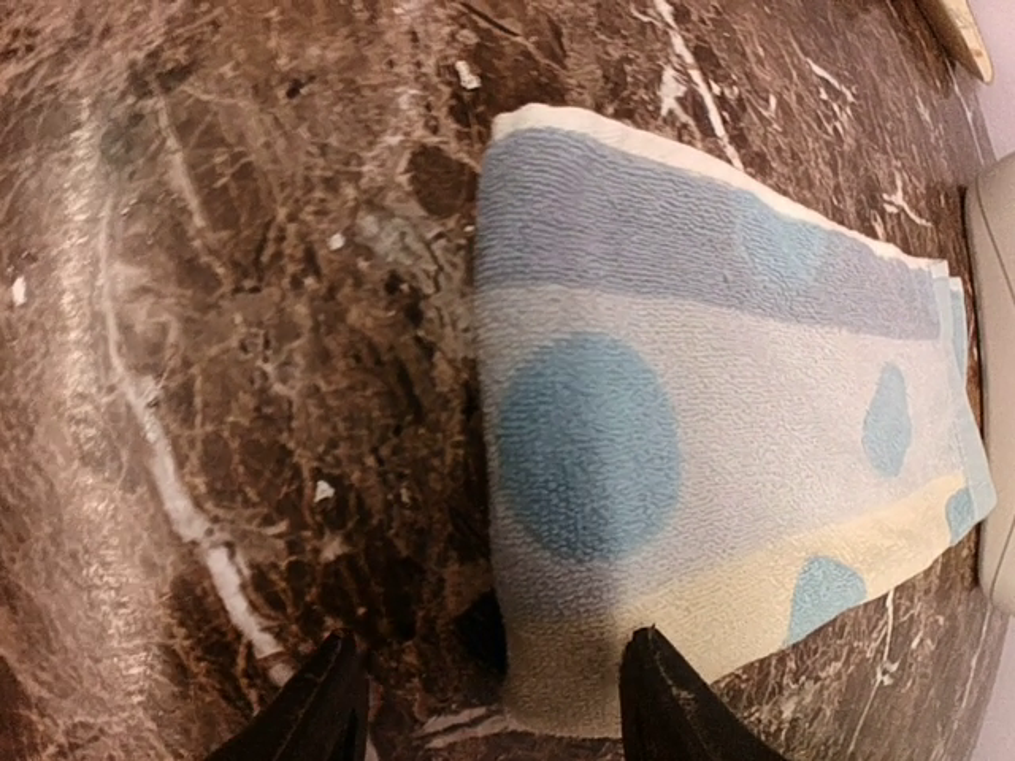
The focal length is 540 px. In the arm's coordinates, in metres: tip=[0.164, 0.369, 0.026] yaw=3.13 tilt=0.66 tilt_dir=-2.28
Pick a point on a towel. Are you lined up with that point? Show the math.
Towel: at (735, 443)
Where the gripper would land, going straight down: (462, 629)
Gap right in the image: about 0.064 m
Gap up in the image: about 0.038 m
Image right, in the arm's axes = (cos(yaw), sin(yaw)) = (cos(3.13), sin(3.13)) = (-1.000, 0.012)
Image up, in the arm's axes = (-sin(yaw), cos(yaw)) = (-0.012, -1.000)
Move = gap right * image right + gap up * image up = 0.064 * (-1.000, 0.012) + 0.038 * (-0.012, -1.000) = (-0.064, -0.037) m
Goal = tip + move = (0.164, 0.369) + (-0.064, -0.037) = (0.100, 0.332) m
Length of the move = sqrt((-0.064)^2 + (-0.037)^2) = 0.074 m
Lined up (within 0.02 m)? 0.074 >= 0.02, so no
